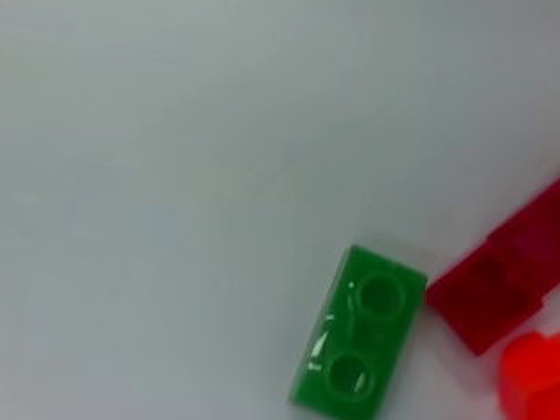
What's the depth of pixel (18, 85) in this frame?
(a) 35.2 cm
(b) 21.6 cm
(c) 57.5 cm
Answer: (b) 21.6 cm
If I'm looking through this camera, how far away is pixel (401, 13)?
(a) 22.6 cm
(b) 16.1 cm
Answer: (a) 22.6 cm
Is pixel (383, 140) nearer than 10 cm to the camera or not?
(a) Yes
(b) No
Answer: (b) No
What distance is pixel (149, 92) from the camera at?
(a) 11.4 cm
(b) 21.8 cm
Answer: (b) 21.8 cm
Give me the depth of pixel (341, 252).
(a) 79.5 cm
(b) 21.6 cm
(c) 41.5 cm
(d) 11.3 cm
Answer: (b) 21.6 cm
